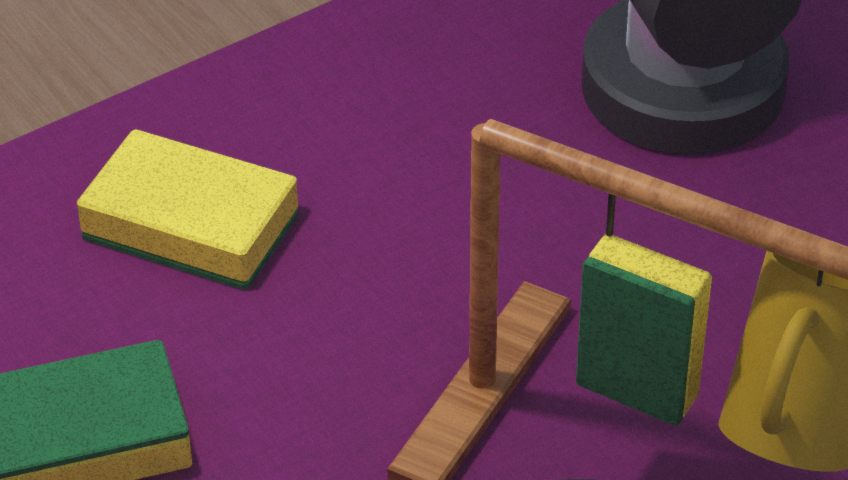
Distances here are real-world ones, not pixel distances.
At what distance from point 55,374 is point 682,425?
1.125ft

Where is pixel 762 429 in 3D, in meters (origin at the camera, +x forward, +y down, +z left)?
(1.171, 0.093, -0.165)

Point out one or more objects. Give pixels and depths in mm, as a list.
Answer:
- sponge (642,328): 1191 mm

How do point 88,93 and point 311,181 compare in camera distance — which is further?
point 88,93

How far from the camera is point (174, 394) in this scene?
1.289 meters

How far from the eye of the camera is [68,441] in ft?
4.153

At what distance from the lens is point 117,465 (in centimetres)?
127.3

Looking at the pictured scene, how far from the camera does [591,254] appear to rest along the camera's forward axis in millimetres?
1188

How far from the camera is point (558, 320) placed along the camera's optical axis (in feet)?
4.464

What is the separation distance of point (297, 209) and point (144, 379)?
17.8cm

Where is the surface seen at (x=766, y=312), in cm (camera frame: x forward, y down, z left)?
(116.7, 3.5, -16.7)

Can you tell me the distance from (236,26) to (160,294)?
147.7 cm

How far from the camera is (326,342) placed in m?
1.359

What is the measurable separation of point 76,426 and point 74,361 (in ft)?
0.155

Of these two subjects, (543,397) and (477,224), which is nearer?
(477,224)

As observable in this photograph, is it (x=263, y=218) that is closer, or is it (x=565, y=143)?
(x=263, y=218)

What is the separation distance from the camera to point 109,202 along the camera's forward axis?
139.6 centimetres

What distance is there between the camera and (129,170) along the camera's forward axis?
1416 mm
